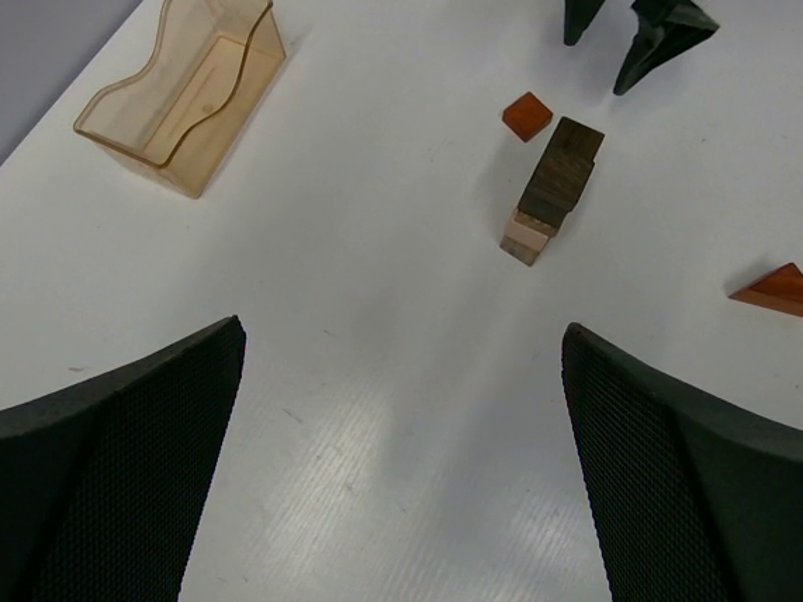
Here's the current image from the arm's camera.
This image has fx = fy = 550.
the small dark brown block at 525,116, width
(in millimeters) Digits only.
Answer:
33
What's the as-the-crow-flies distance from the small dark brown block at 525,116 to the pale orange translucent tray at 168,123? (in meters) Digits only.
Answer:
0.301
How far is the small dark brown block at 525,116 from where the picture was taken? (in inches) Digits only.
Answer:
17.8
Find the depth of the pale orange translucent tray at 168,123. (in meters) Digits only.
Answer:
0.465
